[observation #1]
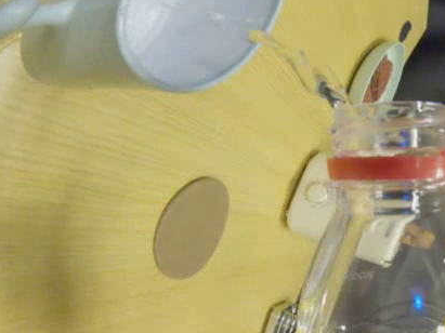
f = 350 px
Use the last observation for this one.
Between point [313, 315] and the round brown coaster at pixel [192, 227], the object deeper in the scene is the round brown coaster at pixel [192, 227].
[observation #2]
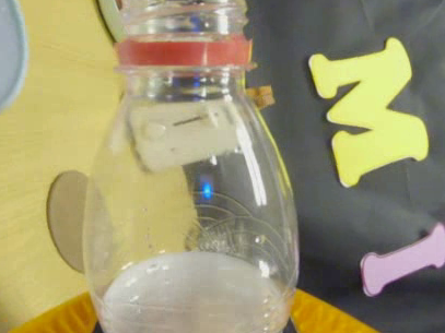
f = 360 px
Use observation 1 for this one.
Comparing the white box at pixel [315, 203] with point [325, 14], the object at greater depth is the white box at pixel [315, 203].
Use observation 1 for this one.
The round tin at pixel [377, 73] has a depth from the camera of 0.528 m.
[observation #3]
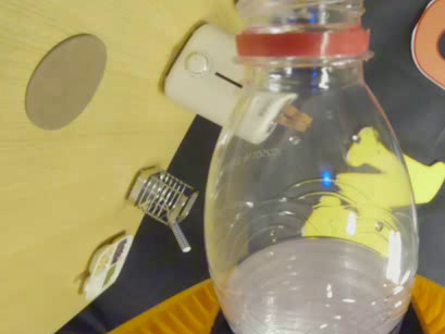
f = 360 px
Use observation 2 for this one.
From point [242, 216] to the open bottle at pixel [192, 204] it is 0.013 m.
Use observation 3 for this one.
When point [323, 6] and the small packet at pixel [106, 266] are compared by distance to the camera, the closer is point [323, 6].
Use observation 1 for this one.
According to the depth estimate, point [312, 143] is 0.489 m from the camera.
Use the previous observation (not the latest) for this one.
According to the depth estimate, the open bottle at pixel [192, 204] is 0.084 m from the camera.
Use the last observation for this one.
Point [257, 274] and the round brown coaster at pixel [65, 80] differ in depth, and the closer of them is point [257, 274].
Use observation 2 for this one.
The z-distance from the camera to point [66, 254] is 0.260 m.
